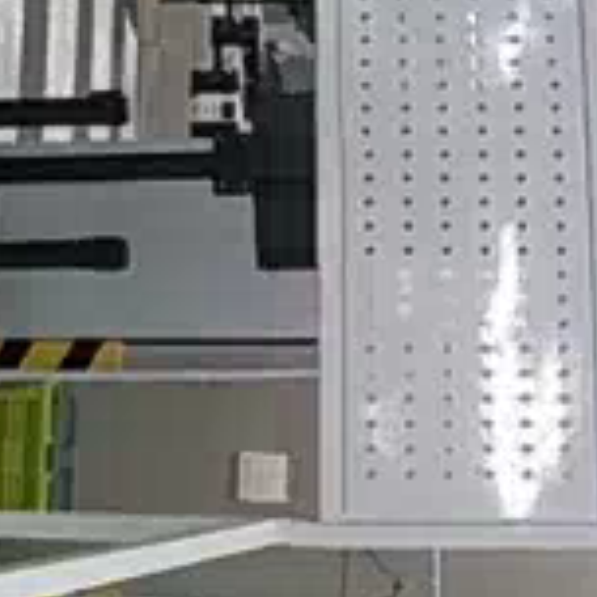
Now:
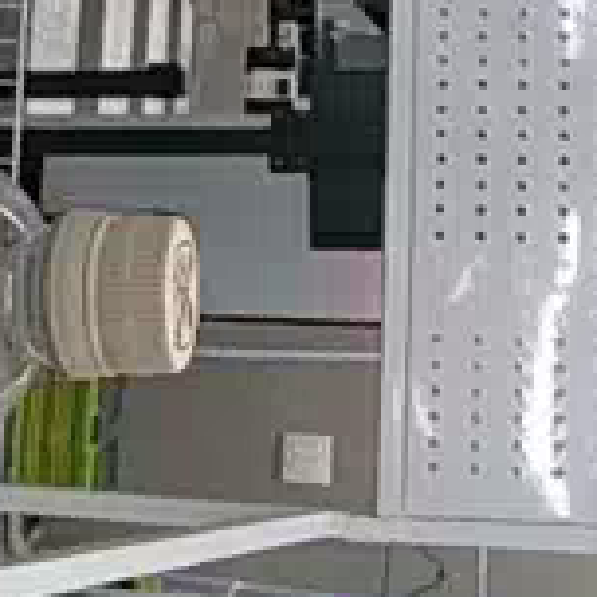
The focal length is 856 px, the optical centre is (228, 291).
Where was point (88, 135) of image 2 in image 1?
[31, 164]
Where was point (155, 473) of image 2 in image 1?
[108, 495]
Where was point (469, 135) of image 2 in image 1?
[393, 156]
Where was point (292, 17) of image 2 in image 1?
[235, 41]
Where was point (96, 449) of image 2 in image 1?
[50, 476]
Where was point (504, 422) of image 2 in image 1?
[436, 427]
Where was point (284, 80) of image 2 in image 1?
[229, 103]
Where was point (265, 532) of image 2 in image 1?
[214, 542]
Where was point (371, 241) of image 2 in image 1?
[310, 260]
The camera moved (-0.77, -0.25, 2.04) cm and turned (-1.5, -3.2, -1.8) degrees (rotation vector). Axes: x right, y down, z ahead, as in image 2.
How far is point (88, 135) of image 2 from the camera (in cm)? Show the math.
In image 1: (31, 164)
Lens distortion: small
Corrected for the turn = (31, 164) rotated by (1.5, 3.2, 1.8) degrees = (84, 137)
Disparity in x = 84 - 88 = -4 px, too small to triangulate
Estimated depth ~ 151.1 cm
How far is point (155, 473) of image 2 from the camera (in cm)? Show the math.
In image 1: (108, 495)
Lens distortion: small
Corrected for the turn = (108, 495) rotated by (1.5, 3.2, 1.8) degrees = (151, 467)
Disparity in y = 467 - 473 = -6 px, too small to triangulate
Estimated depth ~ 220.7 cm
